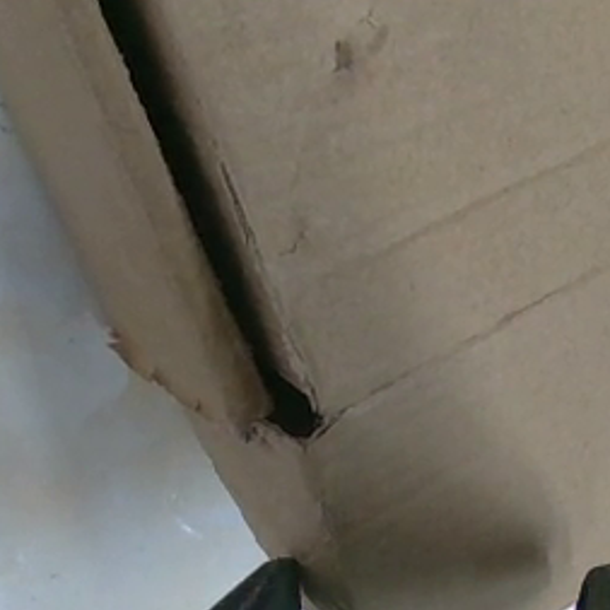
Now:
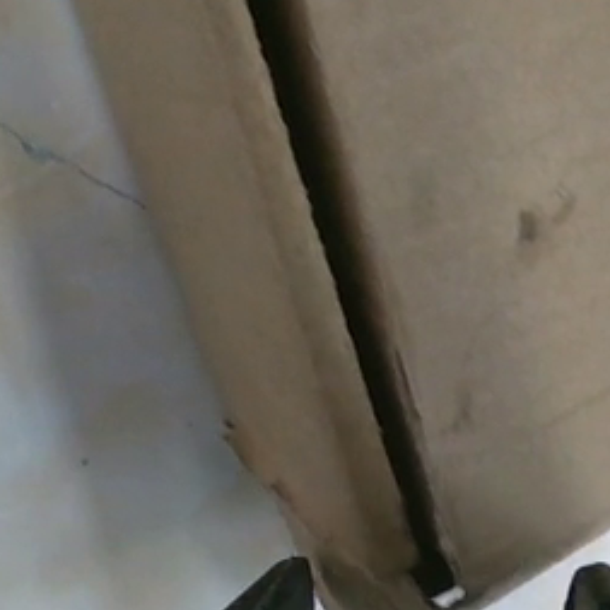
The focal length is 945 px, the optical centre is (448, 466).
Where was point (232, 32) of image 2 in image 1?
out of view
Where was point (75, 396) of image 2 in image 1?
out of view
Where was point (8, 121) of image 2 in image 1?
out of view
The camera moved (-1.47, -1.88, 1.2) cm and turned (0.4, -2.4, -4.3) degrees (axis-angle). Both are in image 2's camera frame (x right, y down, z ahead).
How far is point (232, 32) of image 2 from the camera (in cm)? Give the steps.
In image 1: out of view, so can't triangulate
Estimated depth ≈ 9.3 cm
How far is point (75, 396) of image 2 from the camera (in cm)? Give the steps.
In image 1: out of view, so can't triangulate
Estimated depth ≈ 14.5 cm
